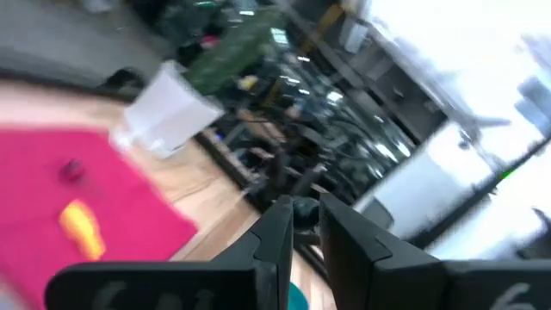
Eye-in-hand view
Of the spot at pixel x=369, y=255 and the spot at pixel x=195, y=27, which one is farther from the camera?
The spot at pixel x=195, y=27
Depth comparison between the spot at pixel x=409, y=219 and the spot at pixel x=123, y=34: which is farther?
The spot at pixel x=123, y=34
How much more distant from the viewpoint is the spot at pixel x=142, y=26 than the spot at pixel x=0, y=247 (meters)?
4.56 m
